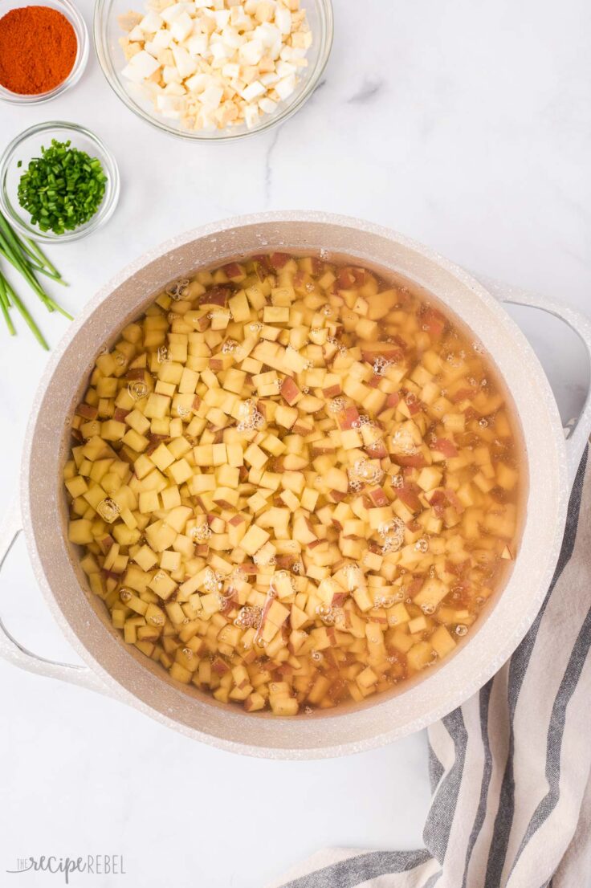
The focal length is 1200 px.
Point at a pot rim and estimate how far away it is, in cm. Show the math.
Position in the image: (474, 677)
Edges: (207, 224), (393, 739)
Apparent size = sqrt((393 - 207)^2 + (739 - 224)^2) = 548 px
Actual size ≈ 28.0 cm
Depth = focal length * actual size / apparent size = 1200 * 28.0 / 548 = 61.3 cm
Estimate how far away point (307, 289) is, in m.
0.664
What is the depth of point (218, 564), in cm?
65.3
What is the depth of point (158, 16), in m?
0.681
